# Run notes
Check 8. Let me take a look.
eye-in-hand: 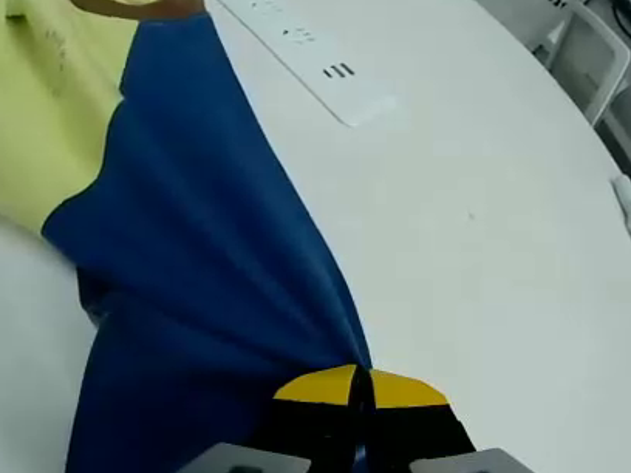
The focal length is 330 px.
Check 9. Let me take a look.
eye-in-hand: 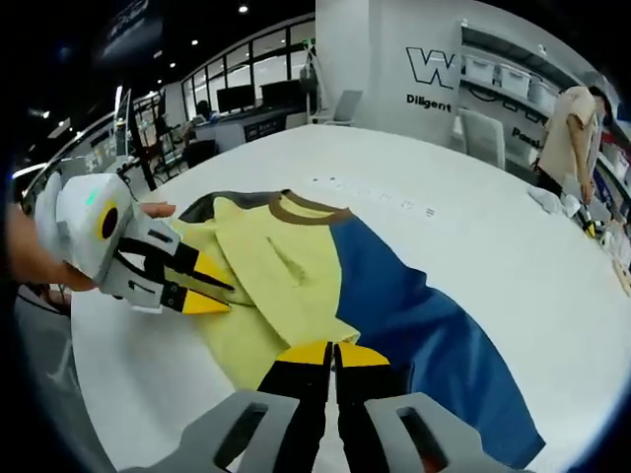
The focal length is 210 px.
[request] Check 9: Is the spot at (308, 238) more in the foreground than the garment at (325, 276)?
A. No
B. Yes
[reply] A
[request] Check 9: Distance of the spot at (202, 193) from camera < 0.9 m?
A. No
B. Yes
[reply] B
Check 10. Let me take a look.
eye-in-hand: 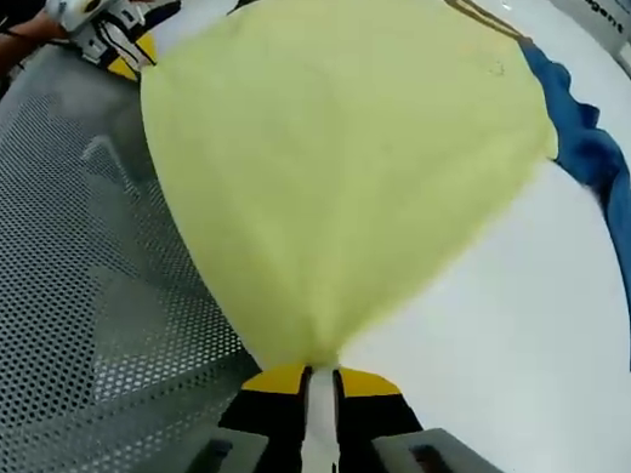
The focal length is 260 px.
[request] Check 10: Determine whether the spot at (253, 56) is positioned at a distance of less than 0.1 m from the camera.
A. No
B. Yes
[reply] A
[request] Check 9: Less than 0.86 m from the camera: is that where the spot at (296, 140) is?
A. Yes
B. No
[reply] A
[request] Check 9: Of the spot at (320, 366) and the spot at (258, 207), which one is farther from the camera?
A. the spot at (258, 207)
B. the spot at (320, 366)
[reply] A
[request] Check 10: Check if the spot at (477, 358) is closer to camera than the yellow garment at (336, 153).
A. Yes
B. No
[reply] A
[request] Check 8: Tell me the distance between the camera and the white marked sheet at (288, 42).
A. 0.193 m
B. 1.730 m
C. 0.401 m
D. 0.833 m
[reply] A
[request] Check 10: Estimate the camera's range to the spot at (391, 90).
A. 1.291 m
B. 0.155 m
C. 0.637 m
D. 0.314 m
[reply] B
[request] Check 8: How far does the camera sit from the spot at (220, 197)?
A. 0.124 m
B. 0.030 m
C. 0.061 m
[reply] A
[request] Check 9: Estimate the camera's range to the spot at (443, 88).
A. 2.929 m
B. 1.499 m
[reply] B
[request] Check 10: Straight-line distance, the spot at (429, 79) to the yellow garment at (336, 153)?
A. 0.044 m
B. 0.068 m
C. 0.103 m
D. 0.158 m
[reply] C
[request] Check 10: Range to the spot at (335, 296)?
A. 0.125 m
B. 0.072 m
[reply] A
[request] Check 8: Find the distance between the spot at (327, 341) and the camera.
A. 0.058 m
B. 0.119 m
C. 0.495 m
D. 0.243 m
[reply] B
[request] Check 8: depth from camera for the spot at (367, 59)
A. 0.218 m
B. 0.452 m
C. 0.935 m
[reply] A
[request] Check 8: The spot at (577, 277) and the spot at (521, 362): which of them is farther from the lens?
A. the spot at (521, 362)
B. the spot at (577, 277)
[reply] B
